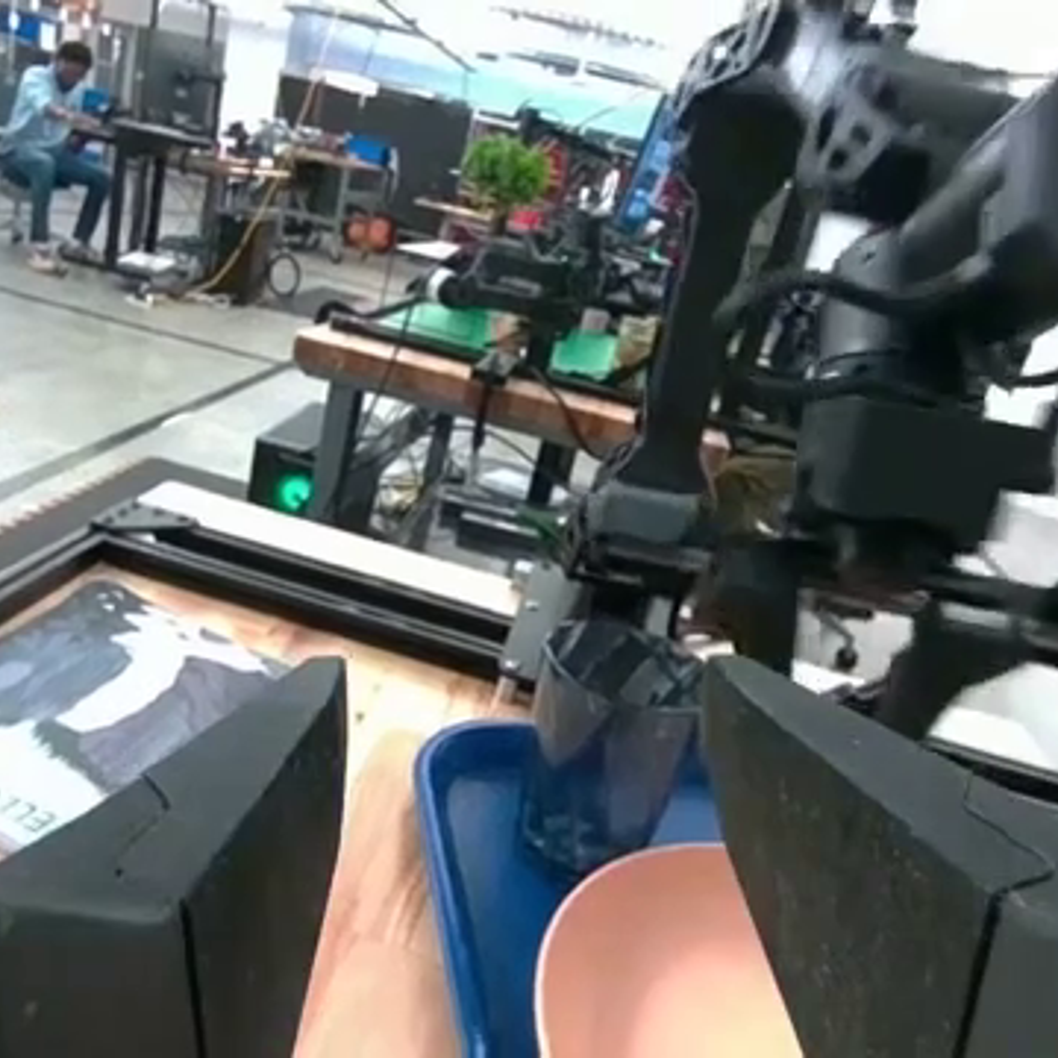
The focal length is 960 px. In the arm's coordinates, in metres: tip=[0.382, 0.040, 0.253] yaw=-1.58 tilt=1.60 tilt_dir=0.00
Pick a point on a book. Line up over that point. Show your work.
Book: pixel (16, 736)
Going straight down, the gripper lands: below the image
Gap right in the image ≈ -0.185 m
Gap up in the image ≈ 0.322 m
Image right, in the arm's axes = (cos(yaw), sin(yaw)) = (cos(-1.58), sin(-1.58)) = (-0.009, -1.000)
Image up, in the arm's axes = (-sin(yaw), cos(yaw)) = (1.000, -0.009)
Move = gap right × image right + gap up × image up = -0.185 × (-0.009, -1.000) + 0.322 × (1.000, -0.009) = (0.324, 0.182) m
Goal = tip + move = (0.382, 0.040) + (0.324, 0.182) = (0.706, 0.222) m
Distance to move = √(0.324² + 0.182²) = 0.372 m
Already lined up (within 0.02 m)? 0.372 ≥ 0.02, so no
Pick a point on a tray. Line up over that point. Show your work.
Tray: pixel (498, 894)
Going straight down, the gripper lands: below the image
Gap right in the image ≈ 0.064 m
Gap up in the image ≈ 0.284 m
Image right, in the arm's axes = (cos(yaw), sin(yaw)) = (cos(-1.58), sin(-1.58)) = (-0.009, -1.000)
Image up, in the arm's axes = (-sin(yaw), cos(yaw)) = (1.000, -0.009)
Move = gap right × image right + gap up × image up = 0.064 × (-0.009, -1.000) + 0.284 × (1.000, -0.009) = (0.283, -0.067) m
Goal = tip + move = (0.382, 0.040) + (0.283, -0.067) = (0.665, -0.027) m
Distance to move = √(0.283² + (-0.067)²) = 0.291 m
Already lined up (within 0.02 m)? 0.291 ≥ 0.02, so no
